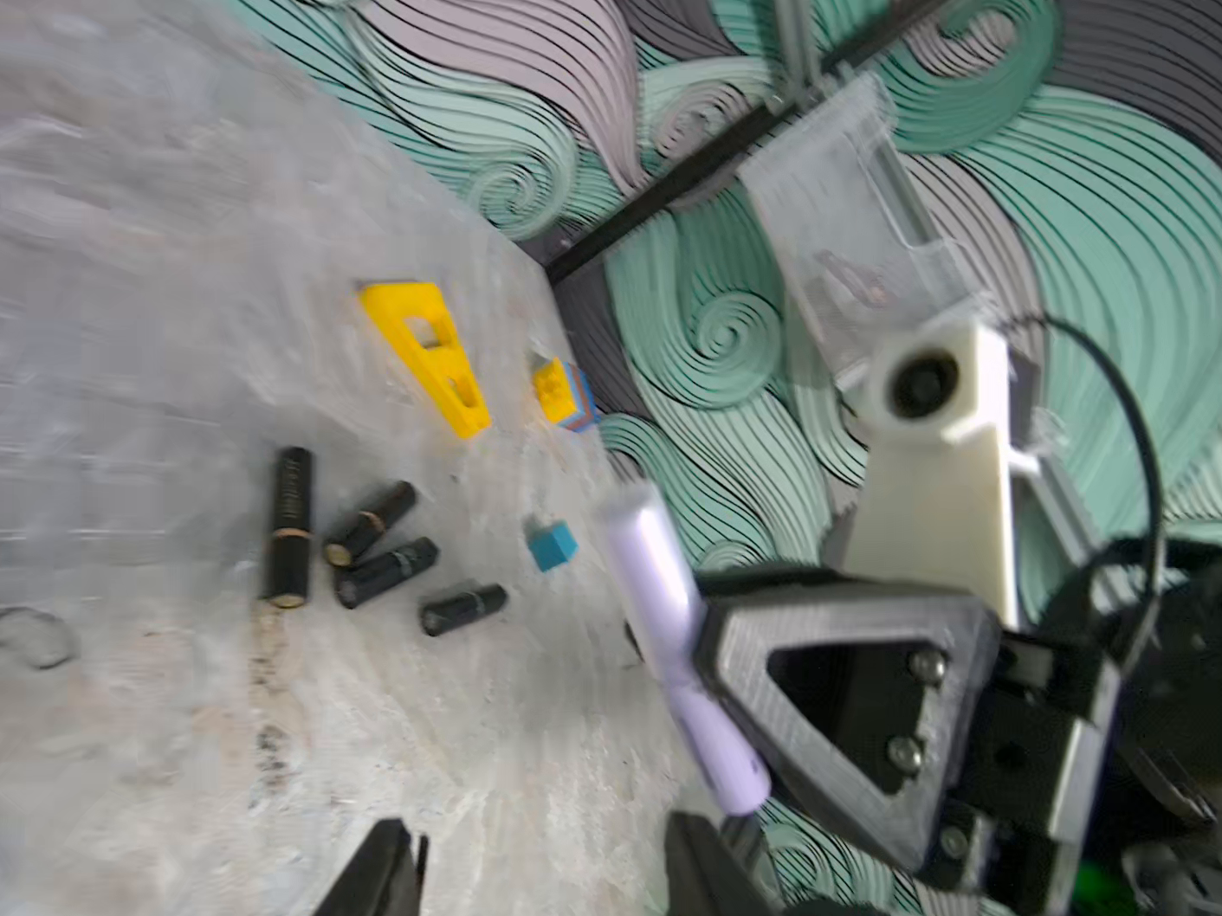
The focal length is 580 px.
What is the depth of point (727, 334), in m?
0.784
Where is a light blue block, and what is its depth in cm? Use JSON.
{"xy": [555, 543], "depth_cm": 50.5}
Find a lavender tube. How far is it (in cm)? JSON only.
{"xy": [636, 529], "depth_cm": 12.5}
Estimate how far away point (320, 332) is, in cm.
39.1
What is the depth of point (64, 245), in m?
0.268
